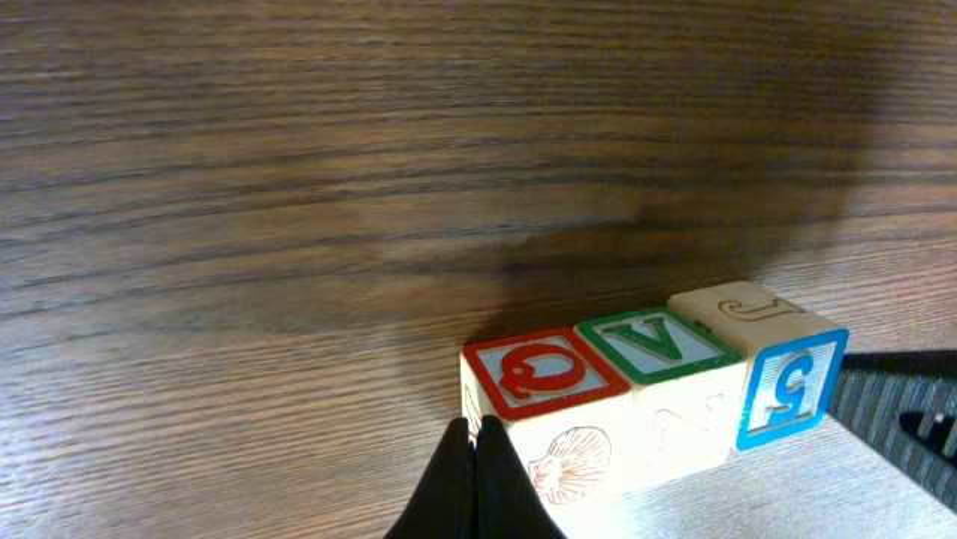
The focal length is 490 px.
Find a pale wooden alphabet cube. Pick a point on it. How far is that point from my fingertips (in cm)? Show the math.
Where the fingertips would meet: pixel (474, 442), depth ≈ 9.5 cm
Pale wooden alphabet cube: pixel (793, 343), depth ≈ 11.2 cm
Ahead = object depth - fingertip depth = 11.2 - 9.5 = 1.7 cm
Right of the fingertips ≈ 7.4 cm
Down from the fingertips ≈ -1.7 cm
Distance = sqrt(ahead^2 + right^2 + down^2) = sqrt(1.7^2 + 7.4^2 + (-1.7)^2) = 7.8 cm
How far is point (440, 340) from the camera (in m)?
0.116
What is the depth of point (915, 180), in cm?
15.3
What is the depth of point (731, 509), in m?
0.187
